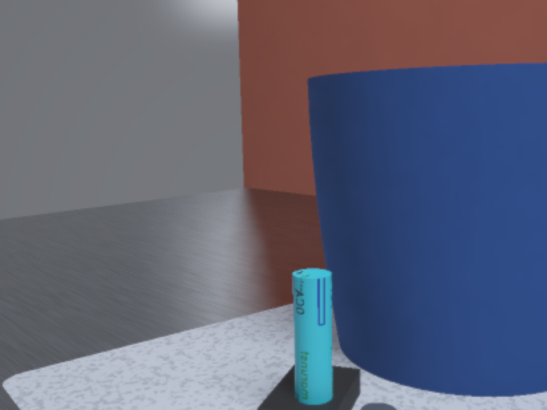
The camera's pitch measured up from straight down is 81°.
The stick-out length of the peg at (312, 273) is 6.6 centimeters.
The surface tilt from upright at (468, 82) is 2°.
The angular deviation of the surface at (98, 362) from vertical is 90°.
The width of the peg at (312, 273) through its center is 1.9 centimeters.
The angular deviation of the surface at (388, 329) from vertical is 9°.
